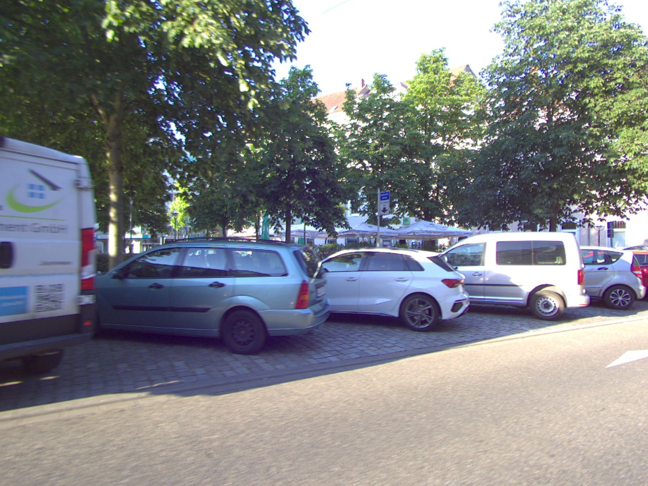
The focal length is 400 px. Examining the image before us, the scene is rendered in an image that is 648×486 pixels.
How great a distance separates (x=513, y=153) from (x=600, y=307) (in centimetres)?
622

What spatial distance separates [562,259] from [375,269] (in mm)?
4199

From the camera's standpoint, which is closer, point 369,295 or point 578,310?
point 369,295

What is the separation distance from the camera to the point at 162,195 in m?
10.6

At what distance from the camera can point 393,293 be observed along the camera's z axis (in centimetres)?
723

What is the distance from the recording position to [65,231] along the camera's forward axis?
149 inches

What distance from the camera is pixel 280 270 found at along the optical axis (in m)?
5.16

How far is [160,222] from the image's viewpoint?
34179 mm

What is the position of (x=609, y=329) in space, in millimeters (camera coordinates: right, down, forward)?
(5328, 1562, 7754)

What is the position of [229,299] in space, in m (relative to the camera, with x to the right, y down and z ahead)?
(-1.26, 0.72, 5.29)

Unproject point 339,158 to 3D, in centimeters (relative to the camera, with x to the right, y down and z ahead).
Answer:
(66, -365, 1811)

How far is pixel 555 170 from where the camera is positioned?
1472cm

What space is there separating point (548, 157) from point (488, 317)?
9.69 meters

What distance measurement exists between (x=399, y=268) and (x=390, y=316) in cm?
126

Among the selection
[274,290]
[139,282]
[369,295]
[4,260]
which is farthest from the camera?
[369,295]

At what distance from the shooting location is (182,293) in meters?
5.46

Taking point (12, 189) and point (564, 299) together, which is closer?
point (12, 189)

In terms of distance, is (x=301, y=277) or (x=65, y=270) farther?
(x=301, y=277)

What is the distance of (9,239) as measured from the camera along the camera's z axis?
3.35 m

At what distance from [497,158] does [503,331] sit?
986cm

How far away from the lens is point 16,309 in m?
3.39

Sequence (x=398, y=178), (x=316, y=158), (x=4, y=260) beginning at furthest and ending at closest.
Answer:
1. (x=398, y=178)
2. (x=316, y=158)
3. (x=4, y=260)

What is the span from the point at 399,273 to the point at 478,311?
288 centimetres
